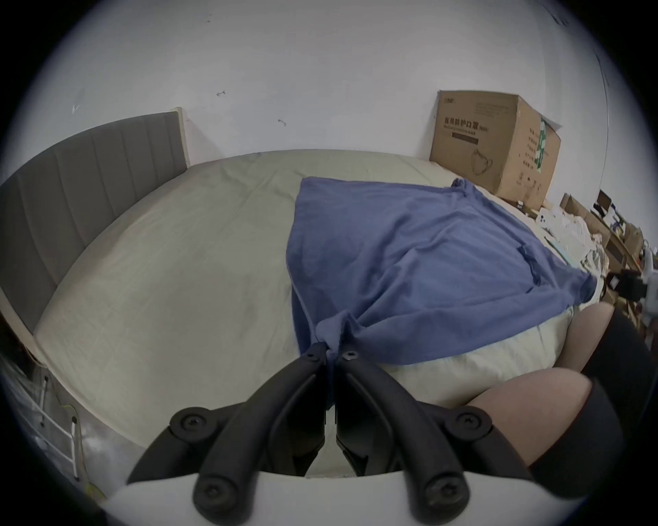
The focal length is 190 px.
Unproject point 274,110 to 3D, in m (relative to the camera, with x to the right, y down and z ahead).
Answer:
(-0.290, -0.819, 0.801)

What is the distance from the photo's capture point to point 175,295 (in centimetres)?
17.9

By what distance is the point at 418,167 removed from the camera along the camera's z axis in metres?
0.754

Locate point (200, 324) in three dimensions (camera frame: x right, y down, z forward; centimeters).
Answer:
(-12.5, 5.8, 15.7)

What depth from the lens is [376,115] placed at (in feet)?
2.900

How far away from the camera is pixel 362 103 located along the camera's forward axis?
2.722 feet

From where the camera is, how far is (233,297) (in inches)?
7.30

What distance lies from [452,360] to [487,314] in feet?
0.240

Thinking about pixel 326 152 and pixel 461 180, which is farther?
pixel 326 152

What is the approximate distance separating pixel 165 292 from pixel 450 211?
502 mm

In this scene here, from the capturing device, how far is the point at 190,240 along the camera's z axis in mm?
265

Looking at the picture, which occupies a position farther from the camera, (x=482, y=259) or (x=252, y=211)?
(x=252, y=211)

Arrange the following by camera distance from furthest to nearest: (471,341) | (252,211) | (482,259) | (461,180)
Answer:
1. (461,180)
2. (252,211)
3. (482,259)
4. (471,341)

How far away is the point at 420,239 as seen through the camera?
0.267 metres

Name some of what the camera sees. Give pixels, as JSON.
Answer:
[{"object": "grey headboard", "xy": [72, 200]}]

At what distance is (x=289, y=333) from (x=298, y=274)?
70mm

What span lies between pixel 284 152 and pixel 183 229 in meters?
0.762

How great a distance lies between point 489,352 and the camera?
0.442ft
